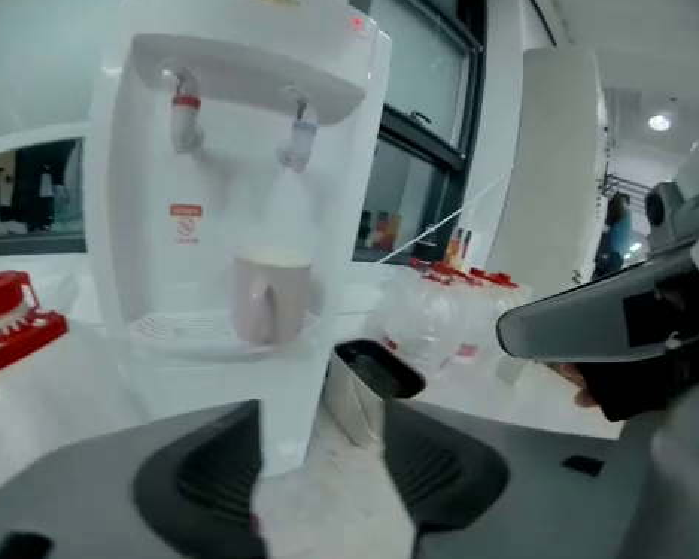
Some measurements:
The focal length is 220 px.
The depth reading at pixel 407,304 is 27.6 inches.
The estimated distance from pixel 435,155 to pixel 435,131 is 5.7 inches.
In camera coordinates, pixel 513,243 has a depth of 41.0 inches.
